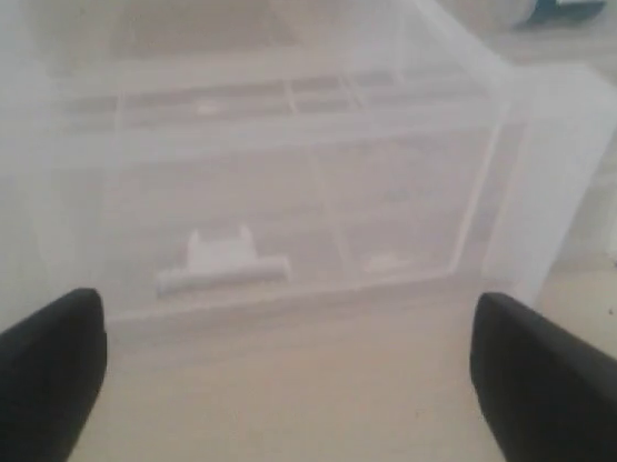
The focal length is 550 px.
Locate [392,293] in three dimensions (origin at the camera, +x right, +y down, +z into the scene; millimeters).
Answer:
(51, 38, 336)

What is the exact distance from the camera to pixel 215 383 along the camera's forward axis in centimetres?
29.4

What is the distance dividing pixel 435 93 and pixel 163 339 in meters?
0.200

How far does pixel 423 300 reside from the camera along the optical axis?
1.102ft

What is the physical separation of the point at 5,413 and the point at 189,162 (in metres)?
0.201

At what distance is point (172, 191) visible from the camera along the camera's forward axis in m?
0.273

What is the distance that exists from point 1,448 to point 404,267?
0.892 feet

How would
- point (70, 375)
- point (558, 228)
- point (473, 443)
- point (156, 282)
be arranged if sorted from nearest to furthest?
point (70, 375) < point (473, 443) < point (156, 282) < point (558, 228)

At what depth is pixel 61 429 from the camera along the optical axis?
0.090m

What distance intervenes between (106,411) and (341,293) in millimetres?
229

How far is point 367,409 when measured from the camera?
27.4 cm

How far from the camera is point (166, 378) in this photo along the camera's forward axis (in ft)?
0.983

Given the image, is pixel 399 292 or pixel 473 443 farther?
pixel 399 292

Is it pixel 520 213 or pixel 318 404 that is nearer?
pixel 318 404

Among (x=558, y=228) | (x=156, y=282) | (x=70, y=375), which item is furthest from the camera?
(x=558, y=228)

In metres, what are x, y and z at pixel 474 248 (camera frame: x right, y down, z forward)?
(0.100, 0.010, 0.334)

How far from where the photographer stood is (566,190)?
1.072 ft

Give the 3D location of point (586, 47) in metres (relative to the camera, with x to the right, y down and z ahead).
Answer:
(0.150, -0.099, 0.296)

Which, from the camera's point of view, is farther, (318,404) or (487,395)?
(318,404)

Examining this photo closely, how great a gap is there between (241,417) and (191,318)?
6.6cm

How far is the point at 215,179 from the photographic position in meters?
0.274

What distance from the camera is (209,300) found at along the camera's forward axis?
0.313 m
